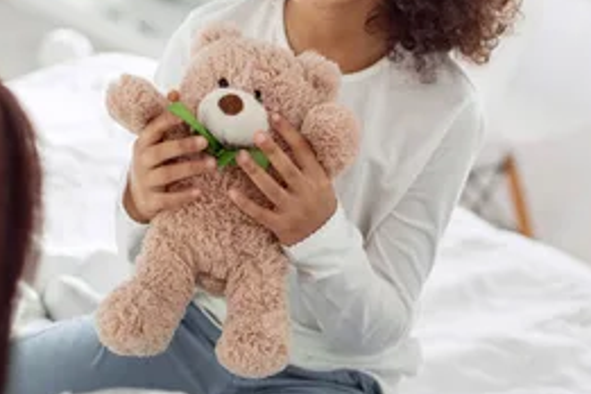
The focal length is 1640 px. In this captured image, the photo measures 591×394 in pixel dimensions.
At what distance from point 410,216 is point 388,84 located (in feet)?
0.37

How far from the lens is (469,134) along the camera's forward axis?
1373 millimetres

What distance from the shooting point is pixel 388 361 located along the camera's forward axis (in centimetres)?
139

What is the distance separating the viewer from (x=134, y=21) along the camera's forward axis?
316 centimetres

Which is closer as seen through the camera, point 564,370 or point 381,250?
point 381,250

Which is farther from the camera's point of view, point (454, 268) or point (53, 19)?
point (53, 19)

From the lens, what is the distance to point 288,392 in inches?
52.8

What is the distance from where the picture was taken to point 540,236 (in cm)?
288

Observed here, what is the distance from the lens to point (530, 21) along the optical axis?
2698 millimetres

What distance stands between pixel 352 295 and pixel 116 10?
6.53 feet

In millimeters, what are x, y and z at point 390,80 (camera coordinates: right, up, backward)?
(80, 98, -1374)

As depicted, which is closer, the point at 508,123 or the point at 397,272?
the point at 397,272

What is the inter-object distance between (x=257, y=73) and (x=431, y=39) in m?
0.18

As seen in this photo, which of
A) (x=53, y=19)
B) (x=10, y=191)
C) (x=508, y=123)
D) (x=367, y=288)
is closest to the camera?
(x=10, y=191)

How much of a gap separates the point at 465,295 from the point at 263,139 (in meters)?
0.58

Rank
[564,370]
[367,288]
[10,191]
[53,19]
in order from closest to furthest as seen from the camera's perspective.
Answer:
[10,191], [367,288], [564,370], [53,19]

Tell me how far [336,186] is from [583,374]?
45 centimetres

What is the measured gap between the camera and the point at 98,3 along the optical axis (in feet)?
10.4

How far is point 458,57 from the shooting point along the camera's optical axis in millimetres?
1458

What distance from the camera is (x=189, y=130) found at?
4.17ft

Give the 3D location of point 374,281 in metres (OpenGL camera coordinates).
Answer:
(0.06, -0.07, -1.29)

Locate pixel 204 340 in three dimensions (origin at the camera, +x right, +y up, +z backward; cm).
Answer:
(-7, -12, -136)

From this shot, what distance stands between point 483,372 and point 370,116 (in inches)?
15.4
